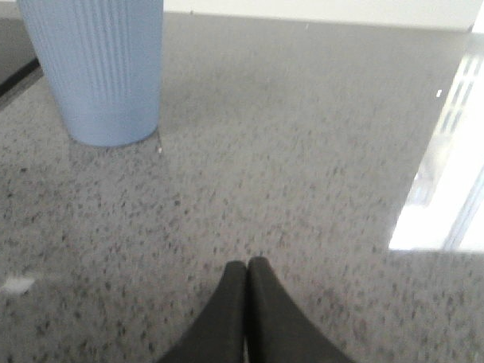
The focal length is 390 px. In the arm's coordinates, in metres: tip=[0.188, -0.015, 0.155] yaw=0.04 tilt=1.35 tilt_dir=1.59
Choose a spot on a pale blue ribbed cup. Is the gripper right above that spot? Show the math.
Pale blue ribbed cup: at (95, 67)
Going straight down, the gripper lands at: (246, 359)
Offset right in the picture ≈ -0.079 m
Offset up in the picture ≈ 0.126 m
Picture right, in the arm's axes = (cos(yaw), sin(yaw)) = (cos(0.04), sin(0.04)) = (0.999, 0.040)
Picture up, in the arm's axes = (-sin(yaw), cos(yaw)) = (-0.040, 0.999)
Move = offset right · picture right + offset up · picture up = -0.079 · (0.999, 0.040) + 0.126 · (-0.040, 0.999) = (-0.084, 0.123) m
Goal = tip + move = (0.188, -0.015) + (-0.084, 0.123) = (0.104, 0.108) m
Length of the move = √((-0.084)² + 0.123²) = 0.149 m
Lined up (within 0.02 m)? 0.149 ≥ 0.02, so no
